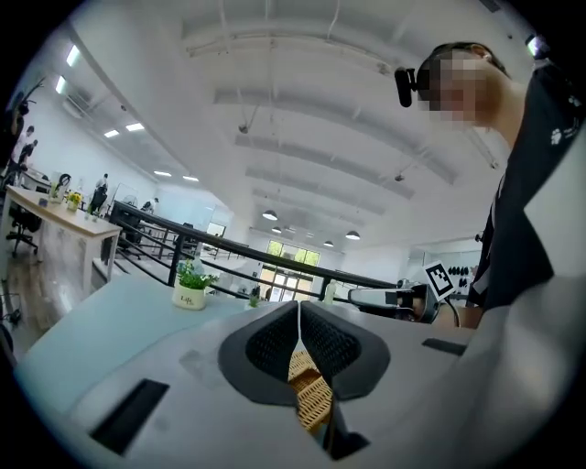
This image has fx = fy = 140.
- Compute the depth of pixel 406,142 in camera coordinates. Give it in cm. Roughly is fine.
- Roughly 207 cm from the viewpoint.
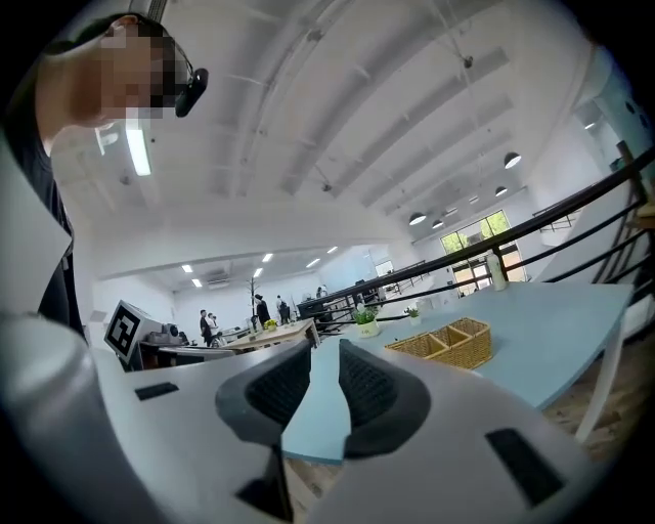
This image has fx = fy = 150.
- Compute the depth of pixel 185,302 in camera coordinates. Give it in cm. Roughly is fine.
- Roughly 428 cm from the viewpoint.
